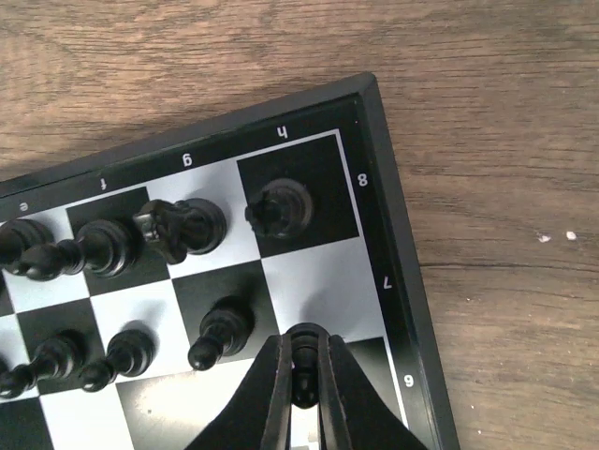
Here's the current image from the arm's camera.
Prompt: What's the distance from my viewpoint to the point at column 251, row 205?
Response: Around 8.7 centimeters

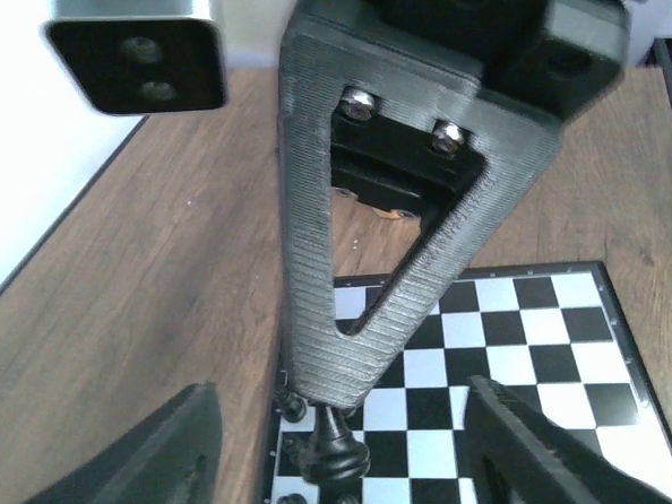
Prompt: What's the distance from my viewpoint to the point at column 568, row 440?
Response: Around 6.5 centimeters

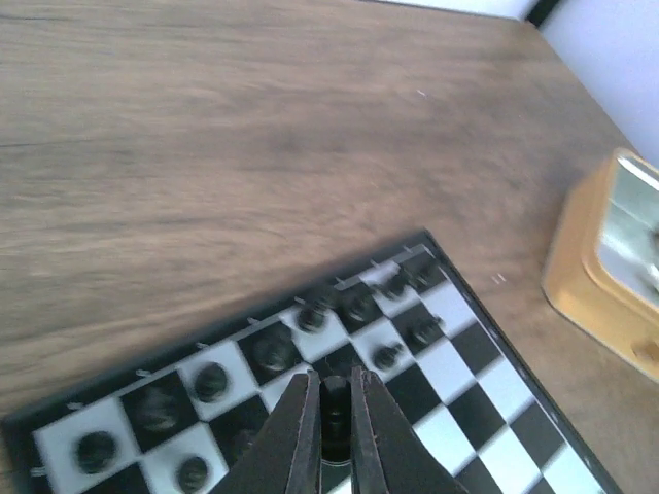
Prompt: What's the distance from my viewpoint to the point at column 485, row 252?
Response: Around 34.7 centimeters

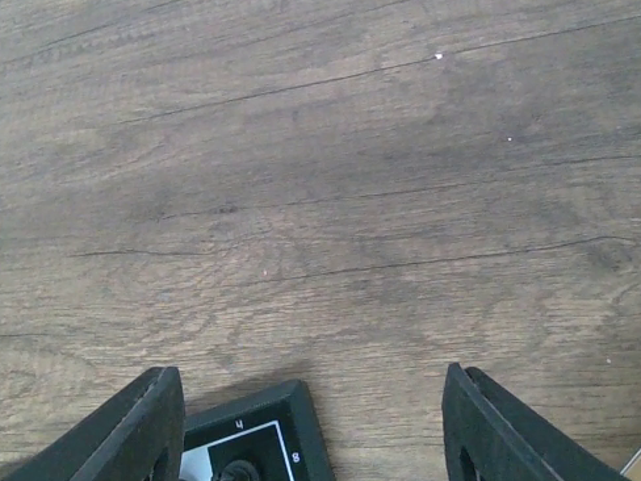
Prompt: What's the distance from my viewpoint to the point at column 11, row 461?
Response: Around 25.3 centimeters

